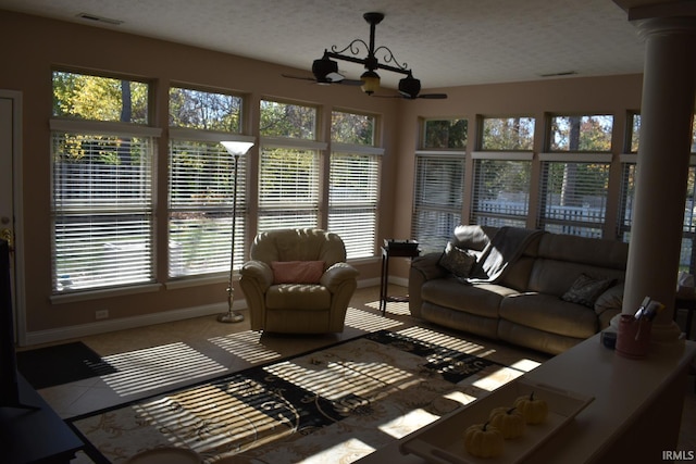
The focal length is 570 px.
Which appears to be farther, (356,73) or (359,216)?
(359,216)

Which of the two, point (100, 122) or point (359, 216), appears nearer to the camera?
point (100, 122)

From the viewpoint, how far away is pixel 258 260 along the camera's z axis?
18.5 feet

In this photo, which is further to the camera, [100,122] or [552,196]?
[552,196]

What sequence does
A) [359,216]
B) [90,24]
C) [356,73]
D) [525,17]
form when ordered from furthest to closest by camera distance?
1. [359,216]
2. [356,73]
3. [90,24]
4. [525,17]

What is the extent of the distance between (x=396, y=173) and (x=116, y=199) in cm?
403

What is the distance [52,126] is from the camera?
4.85 metres

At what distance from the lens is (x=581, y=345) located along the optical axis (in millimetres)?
2703

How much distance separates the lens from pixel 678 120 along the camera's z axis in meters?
2.79

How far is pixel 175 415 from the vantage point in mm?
3711

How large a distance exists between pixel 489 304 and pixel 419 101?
11.0 ft

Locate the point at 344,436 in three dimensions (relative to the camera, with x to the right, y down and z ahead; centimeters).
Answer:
(-2, 127, 351)

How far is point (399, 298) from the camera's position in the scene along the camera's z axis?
6.95 meters

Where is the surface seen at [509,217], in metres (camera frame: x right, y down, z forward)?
(1.98, -0.17, 6.95)

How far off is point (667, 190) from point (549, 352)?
271cm

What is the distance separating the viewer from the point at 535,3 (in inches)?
146

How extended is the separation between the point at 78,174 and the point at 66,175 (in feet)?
0.33

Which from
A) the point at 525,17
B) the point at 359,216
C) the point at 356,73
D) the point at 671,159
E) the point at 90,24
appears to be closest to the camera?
the point at 671,159

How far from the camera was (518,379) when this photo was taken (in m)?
2.06

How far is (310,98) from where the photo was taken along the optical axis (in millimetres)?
6766

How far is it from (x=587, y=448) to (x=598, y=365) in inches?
32.8

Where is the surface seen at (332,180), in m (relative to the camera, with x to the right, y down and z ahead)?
(-0.20, -0.66, 7.29)

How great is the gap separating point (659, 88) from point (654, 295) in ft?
3.43
